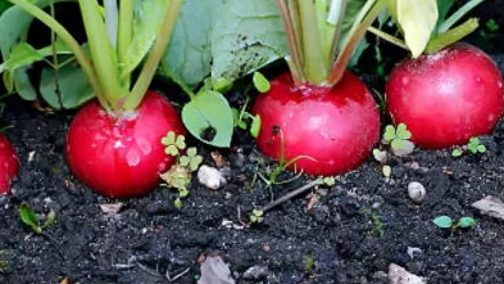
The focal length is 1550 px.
(1) does the camera sit more than 20 cm from the red radish near (318, 125)
Solution: yes
(2) Need depth of the point at (149, 220) from the camera.
Solution: 39.0 cm
(3) Say the depth of the point at (208, 267).
Solution: 37.2 cm
(4) what is distance of the point at (104, 130) to the camera
Solution: 39.2 cm
(5) Measure the red radish near (318, 125) to the point at (60, 222), straight line.
Solution: 6.9 cm
(6) how far apart the point at (104, 130) and the point at (149, 220)
Solution: 2.5 cm
(7) How far does the point at (60, 222) lie from the point of view of this shot?
Solution: 39.0 cm
